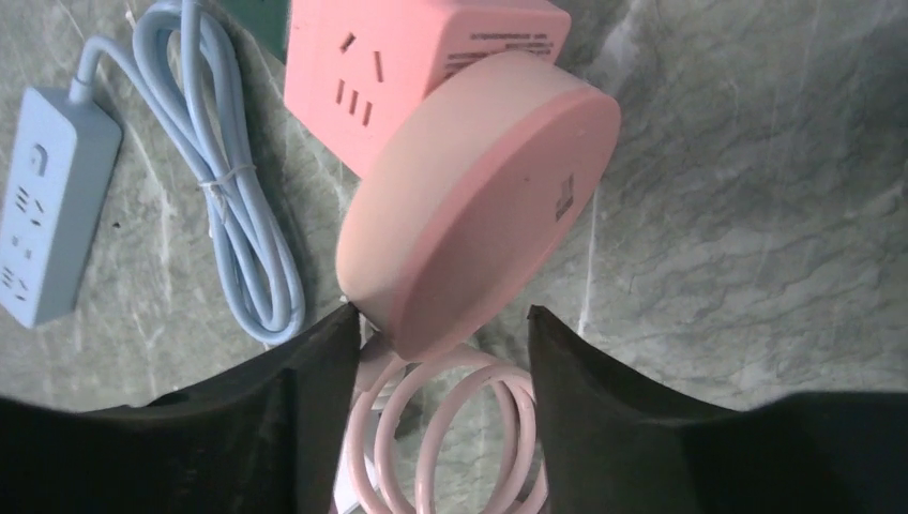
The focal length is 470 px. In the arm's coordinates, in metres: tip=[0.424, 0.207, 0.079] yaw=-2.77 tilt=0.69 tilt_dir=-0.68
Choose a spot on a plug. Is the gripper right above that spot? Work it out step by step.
Plug: at (67, 133)
Spot straight below the gripper: (444, 313)
Offset right in the picture ≈ -0.242 m
Offset up in the picture ≈ 0.052 m
Picture right, in the arm's axes = (cos(yaw), sin(yaw)) = (cos(-2.77), sin(-2.77)) = (-0.932, -0.363)
Picture up, in the arm's axes = (-sin(yaw), cos(yaw)) = (0.363, -0.932)
Move = offset right * picture right + offset up * picture up = -0.242 * (-0.932, -0.363) + 0.052 * (0.363, -0.932) = (0.244, 0.039) m
New position = tip + move = (0.424, 0.207) + (0.244, 0.039) = (0.668, 0.246) m
Length of the move = sqrt(0.244^2 + 0.039^2) = 0.247 m
Lined up (within 0.02 m)? 0.247 >= 0.02, so no
